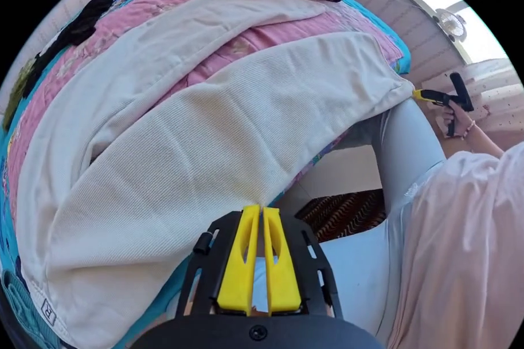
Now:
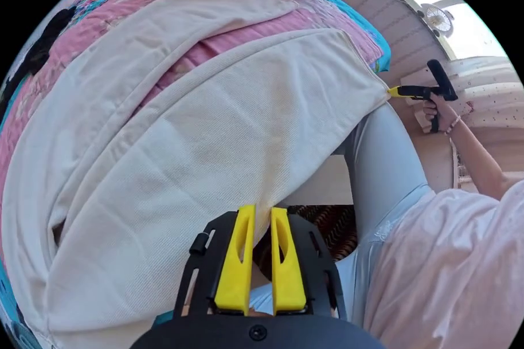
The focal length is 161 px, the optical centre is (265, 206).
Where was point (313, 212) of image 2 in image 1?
[338, 200]
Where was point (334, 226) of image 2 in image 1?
[361, 207]
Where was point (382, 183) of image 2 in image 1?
[407, 158]
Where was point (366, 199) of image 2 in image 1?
[393, 173]
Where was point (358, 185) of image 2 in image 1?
[384, 163]
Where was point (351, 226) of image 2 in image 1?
[378, 205]
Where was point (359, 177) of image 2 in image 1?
[386, 155]
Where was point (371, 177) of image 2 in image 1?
[396, 154]
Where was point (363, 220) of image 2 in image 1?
[392, 192]
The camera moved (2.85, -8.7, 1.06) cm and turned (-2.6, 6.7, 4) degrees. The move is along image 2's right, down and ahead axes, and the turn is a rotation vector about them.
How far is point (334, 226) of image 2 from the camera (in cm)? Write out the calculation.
Match in image 1: (361, 207)
Lens distortion: too large to triangulate
Estimated depth ≈ 41.6 cm
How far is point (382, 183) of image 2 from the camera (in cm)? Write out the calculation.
Match in image 1: (407, 158)
Lens distortion: too large to triangulate
Estimated depth ≈ 26.5 cm
